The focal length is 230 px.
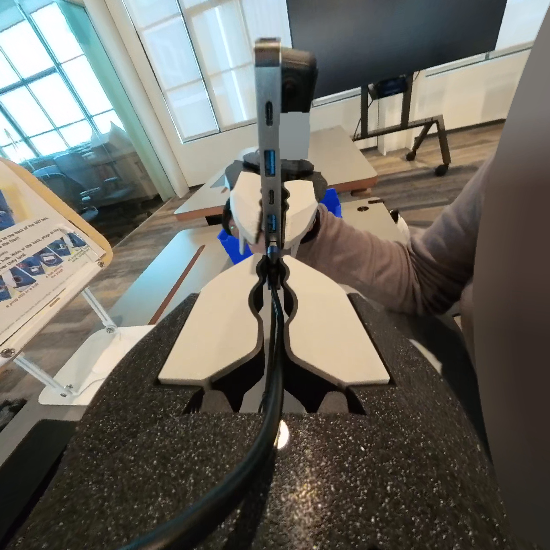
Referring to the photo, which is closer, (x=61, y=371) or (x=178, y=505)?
(x=178, y=505)

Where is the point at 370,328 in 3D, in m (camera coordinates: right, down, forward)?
(0.032, 0.018, 0.079)

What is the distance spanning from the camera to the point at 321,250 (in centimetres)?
31.2

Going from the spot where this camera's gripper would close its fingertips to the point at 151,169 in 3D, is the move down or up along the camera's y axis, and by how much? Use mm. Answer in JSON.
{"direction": "up", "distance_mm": 1777}

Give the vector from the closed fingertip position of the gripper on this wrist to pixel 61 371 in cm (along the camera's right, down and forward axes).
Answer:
(-43.3, 20.6, 32.6)

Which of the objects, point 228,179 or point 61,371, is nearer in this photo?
point 228,179

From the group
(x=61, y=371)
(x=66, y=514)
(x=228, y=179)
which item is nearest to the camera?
(x=66, y=514)

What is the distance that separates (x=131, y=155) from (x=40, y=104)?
1.690m

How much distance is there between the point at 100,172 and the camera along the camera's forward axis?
133.84 inches

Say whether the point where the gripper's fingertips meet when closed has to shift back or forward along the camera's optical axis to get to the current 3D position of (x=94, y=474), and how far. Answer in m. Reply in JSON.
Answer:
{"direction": "back", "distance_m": 0.098}

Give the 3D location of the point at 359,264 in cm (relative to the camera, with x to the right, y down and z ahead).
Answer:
(12.3, -1.5, 33.4)

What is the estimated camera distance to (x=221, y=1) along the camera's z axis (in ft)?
9.699

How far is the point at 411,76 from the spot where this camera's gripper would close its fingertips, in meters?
2.996

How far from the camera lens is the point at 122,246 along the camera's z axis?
2960 millimetres

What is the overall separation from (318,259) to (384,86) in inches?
106.28

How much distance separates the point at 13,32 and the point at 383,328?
5.821 metres

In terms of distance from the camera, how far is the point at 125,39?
3206 mm

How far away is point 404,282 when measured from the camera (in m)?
0.345

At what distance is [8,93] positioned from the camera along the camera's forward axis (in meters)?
3.631

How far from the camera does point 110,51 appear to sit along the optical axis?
308.0 cm

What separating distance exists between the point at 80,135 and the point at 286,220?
216.68 inches

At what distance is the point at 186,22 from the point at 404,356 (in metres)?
4.736

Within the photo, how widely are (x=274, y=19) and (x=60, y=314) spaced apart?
13.860 feet

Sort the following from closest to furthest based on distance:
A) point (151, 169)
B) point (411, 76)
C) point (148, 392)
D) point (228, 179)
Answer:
1. point (148, 392)
2. point (228, 179)
3. point (411, 76)
4. point (151, 169)

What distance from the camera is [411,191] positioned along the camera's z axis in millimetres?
2275

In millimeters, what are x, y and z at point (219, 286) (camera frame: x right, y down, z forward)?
(-24, 5, 98)

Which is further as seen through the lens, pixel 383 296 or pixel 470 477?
pixel 383 296
